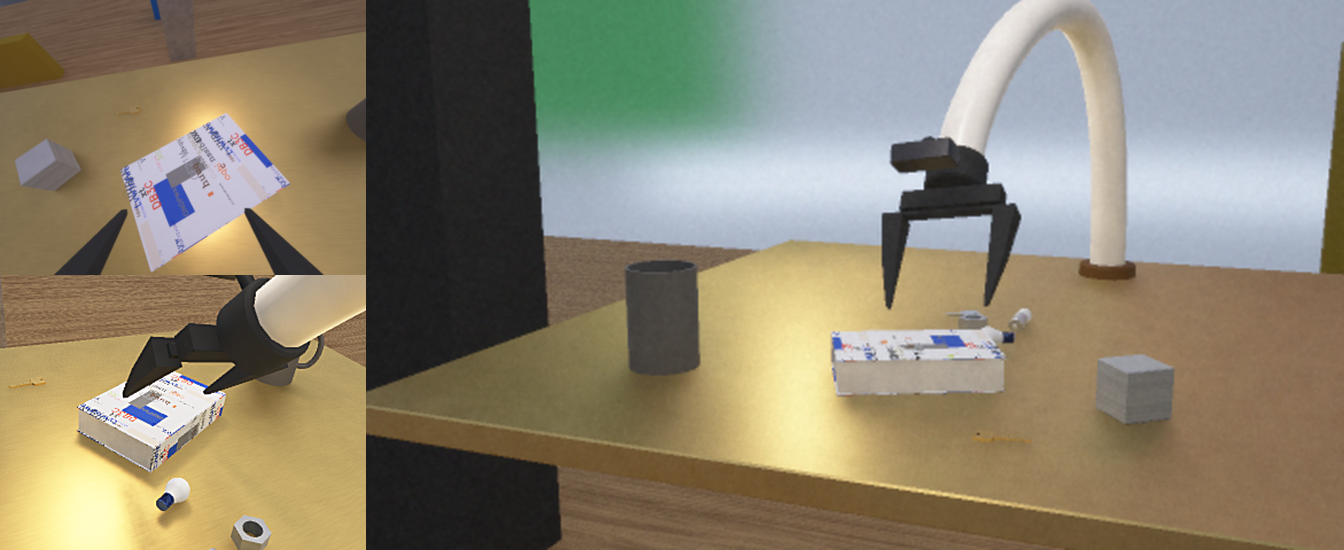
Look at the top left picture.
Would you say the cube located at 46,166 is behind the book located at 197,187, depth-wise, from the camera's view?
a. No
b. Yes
b
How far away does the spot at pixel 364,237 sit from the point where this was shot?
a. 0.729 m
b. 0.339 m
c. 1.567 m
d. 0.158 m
d
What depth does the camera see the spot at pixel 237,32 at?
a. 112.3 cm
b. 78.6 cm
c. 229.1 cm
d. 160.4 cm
d
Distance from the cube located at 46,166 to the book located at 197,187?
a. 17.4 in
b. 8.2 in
b
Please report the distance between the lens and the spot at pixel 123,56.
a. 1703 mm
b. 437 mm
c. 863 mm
a
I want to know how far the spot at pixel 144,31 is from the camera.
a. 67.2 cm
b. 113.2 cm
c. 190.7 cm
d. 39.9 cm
c
